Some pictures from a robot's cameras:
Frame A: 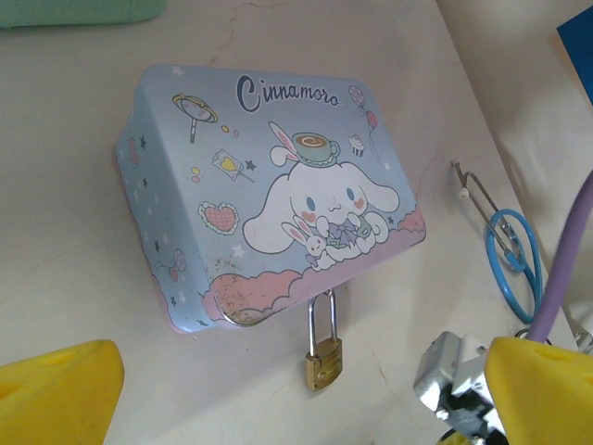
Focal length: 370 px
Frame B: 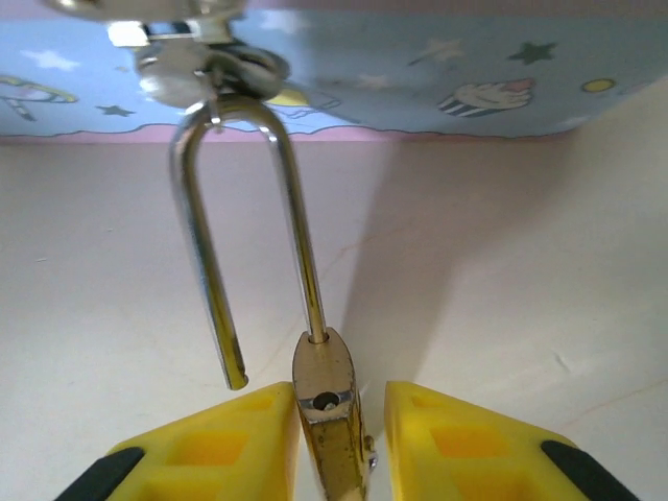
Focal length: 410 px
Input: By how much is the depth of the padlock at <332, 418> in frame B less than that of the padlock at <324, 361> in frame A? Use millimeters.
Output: 164 mm
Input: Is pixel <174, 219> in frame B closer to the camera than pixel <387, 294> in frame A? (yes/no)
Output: yes
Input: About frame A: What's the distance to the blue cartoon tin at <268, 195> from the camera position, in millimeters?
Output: about 185 mm
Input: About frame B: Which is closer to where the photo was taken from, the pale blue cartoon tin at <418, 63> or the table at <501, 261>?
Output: the pale blue cartoon tin
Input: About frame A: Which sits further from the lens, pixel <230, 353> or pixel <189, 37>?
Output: pixel <189, 37>
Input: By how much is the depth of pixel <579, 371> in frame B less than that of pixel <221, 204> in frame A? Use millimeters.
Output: 61 mm
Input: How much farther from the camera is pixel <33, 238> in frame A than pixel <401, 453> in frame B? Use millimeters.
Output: 106 mm
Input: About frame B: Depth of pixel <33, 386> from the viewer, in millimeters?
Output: about 111 mm
